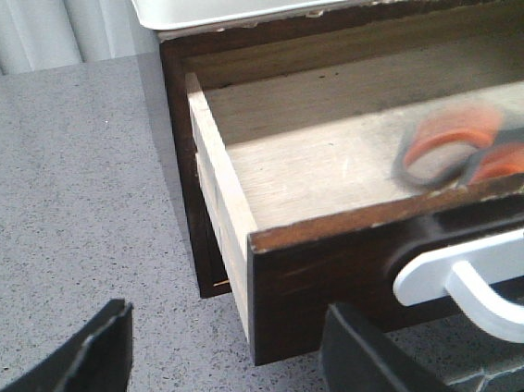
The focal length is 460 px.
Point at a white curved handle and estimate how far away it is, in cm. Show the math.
Position in the image: (496, 314)
Edges: (473, 322), (496, 293)
Size in the image = sqrt((496 - 473)**2 + (322 - 293)**2) = 37 px
Real size ~ 1.4 cm
Distance = focal length * real size / size in the image = 460 * 1.4 / 37 = 17.4 cm
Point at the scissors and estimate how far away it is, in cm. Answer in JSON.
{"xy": [471, 147], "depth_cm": 29.3}
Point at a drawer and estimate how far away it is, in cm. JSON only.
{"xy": [300, 119], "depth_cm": 31.0}
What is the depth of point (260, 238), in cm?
15.7
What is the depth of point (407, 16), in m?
0.264
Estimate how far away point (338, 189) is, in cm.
27.7
